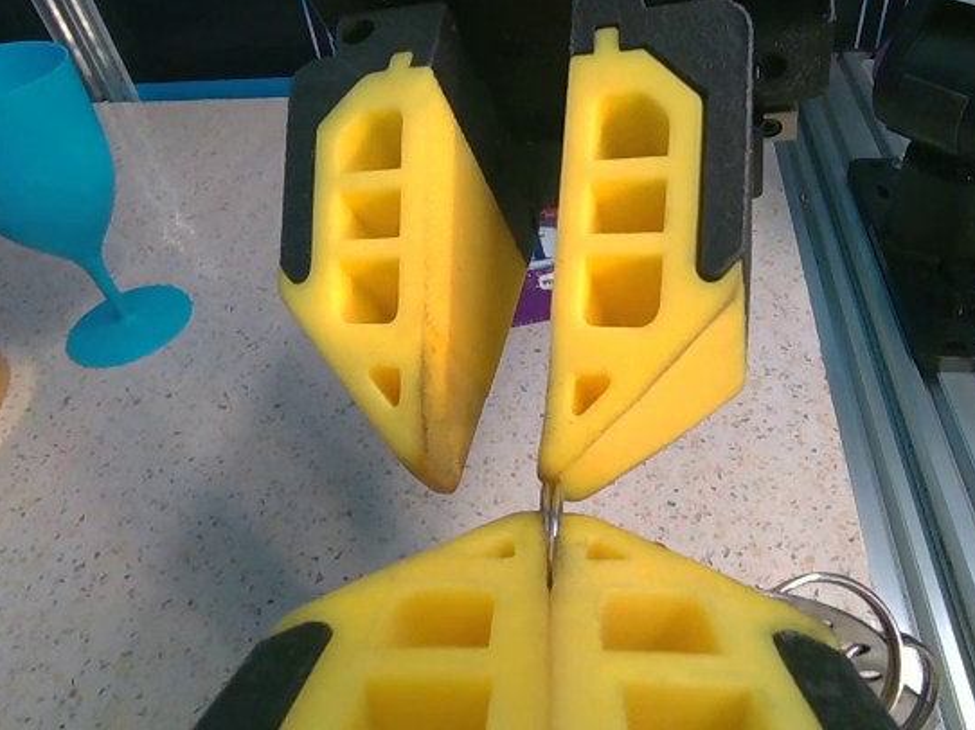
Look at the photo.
The left/right displacement of the blue goblet relative to the tool tip is 25cm left.
Moving straight along its axis, the tool tip reaches the level of the blue goblet after 25cm.
